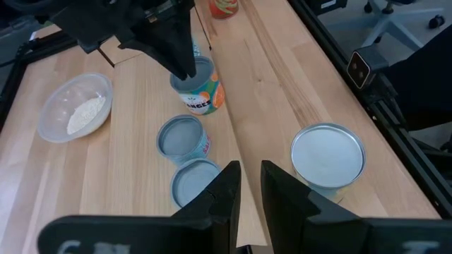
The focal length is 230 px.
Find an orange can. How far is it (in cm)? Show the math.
Position in the image: (220, 13)
Opposite edges: (210, 9), (237, 9)
Size in pixels = 237 - 210 = 27 px
Real size ≈ 6.3 cm
Distance from the camera = focal length × real size / size in pixels = 230 × 6.3 / 27 = 53.7 cm
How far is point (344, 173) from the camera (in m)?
0.210
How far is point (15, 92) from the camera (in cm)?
59.2
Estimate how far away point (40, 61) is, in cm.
64.4
